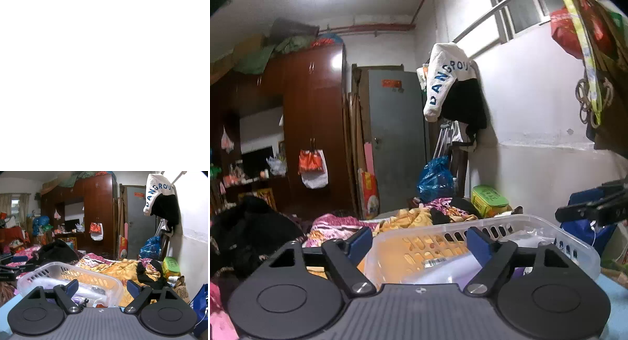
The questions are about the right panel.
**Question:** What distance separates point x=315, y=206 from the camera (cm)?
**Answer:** Around 211.0 centimeters

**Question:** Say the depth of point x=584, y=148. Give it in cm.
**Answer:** Around 59.6 centimeters

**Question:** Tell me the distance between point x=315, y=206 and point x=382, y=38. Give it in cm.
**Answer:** Around 260.1 centimeters

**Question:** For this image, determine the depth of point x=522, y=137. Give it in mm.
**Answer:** Around 977 millimeters

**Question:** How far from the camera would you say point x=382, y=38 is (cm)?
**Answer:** Around 232.7 centimeters

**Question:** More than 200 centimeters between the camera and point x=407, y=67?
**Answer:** Yep

